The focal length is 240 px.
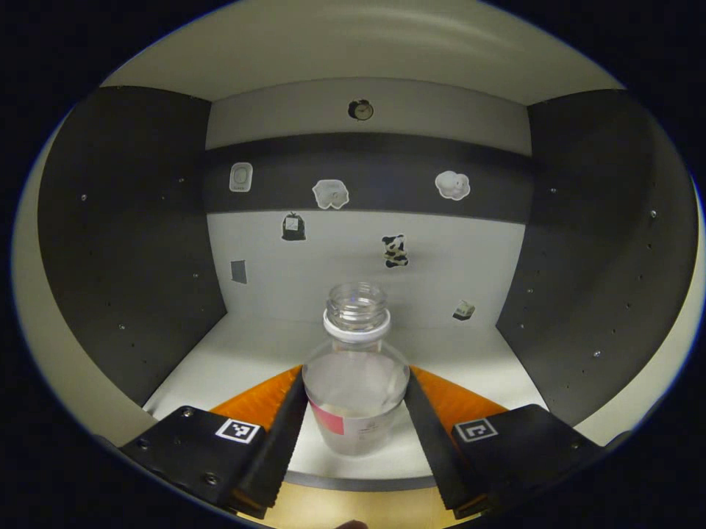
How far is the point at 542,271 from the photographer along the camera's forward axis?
236 millimetres

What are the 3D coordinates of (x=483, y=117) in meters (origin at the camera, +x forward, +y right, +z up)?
(0.223, 0.176, 0.231)

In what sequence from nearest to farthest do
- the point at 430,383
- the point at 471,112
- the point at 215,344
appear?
1. the point at 430,383
2. the point at 471,112
3. the point at 215,344

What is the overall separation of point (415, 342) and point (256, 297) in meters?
0.271

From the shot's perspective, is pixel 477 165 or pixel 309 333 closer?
pixel 477 165

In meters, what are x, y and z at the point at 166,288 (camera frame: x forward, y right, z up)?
(0.239, -0.248, -0.035)

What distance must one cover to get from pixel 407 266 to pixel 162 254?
1.095 ft

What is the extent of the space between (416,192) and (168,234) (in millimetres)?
333

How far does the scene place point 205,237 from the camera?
0.323 metres

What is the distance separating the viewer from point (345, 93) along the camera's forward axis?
0.760ft

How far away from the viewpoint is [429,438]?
77mm

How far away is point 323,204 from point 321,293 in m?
0.149

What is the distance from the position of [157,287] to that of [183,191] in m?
0.154

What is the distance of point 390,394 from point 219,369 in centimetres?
26.7

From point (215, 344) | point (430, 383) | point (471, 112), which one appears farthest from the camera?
point (215, 344)

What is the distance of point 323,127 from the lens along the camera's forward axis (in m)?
0.254

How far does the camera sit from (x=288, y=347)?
32.2cm

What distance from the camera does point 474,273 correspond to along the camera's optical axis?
0.315 m

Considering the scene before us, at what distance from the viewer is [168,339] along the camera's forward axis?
230mm

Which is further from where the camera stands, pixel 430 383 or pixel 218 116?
pixel 218 116

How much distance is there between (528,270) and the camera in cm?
27.1

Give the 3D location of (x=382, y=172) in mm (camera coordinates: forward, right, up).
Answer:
(273, 36, 132)
